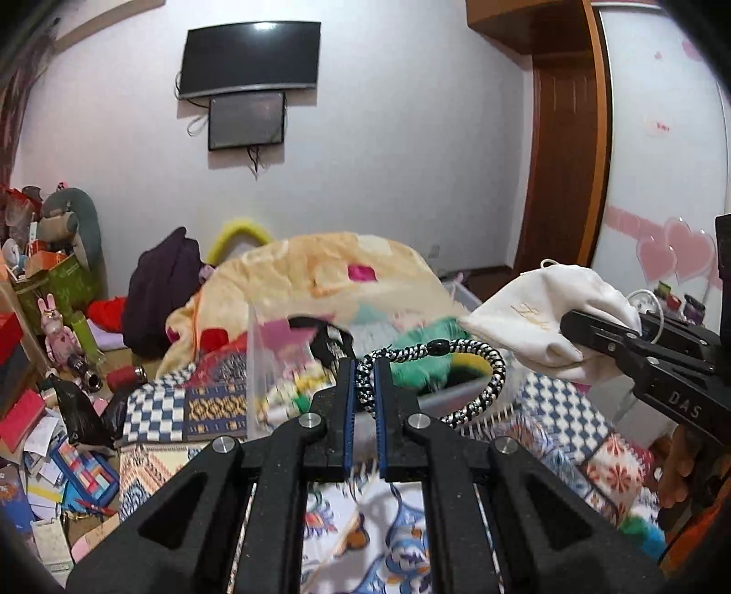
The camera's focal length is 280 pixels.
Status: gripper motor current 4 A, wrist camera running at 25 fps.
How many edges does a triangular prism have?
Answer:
A triangular prism has nine edges.
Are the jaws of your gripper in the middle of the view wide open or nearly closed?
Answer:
They are nearly closed, with only a narrow gap between them.
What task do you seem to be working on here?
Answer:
I seem to be sorting or packing small items, with a braided loop and a white cloth pouch being handled above a clear bin.
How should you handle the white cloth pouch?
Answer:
I should hold it by a fold of its fabric with a gentle grip, and keep its cord from snagging on anything.
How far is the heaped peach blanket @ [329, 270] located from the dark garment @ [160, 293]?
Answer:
Approx. 502 mm
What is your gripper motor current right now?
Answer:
My gripper motor current is 4 A.
